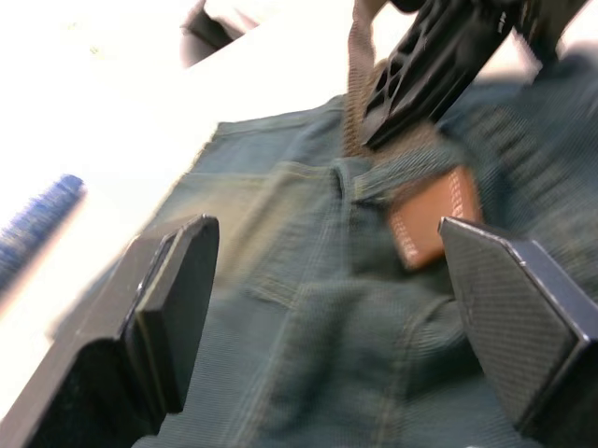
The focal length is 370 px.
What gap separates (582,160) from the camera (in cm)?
12.9

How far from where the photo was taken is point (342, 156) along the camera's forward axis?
0.233 meters

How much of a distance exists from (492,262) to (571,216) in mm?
68

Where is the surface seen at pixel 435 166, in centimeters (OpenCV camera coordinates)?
(5.9, -2.4, 15.4)

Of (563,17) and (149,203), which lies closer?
(563,17)

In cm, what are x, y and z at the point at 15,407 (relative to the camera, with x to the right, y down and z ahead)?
(-4.2, 2.8, 5.4)

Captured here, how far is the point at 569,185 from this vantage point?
128 mm

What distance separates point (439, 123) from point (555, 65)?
0.050 metres

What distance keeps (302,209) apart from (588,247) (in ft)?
0.493

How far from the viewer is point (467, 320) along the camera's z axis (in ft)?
0.304

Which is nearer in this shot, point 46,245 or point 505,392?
point 505,392

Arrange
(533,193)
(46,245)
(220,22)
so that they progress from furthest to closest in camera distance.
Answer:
1. (220,22)
2. (46,245)
3. (533,193)

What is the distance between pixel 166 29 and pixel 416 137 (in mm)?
845

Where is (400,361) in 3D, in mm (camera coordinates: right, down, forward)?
(33, 45, 117)

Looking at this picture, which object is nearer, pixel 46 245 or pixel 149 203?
pixel 149 203

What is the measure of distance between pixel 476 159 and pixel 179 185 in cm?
29.0

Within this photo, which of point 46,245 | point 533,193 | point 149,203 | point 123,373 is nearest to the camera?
point 123,373

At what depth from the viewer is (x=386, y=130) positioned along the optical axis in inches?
7.01

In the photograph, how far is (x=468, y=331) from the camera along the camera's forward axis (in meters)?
0.093

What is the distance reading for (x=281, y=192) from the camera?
9.87 inches

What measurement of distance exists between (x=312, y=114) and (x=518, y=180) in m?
0.188

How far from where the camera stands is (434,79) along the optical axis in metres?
0.159

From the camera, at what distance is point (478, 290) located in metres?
0.085
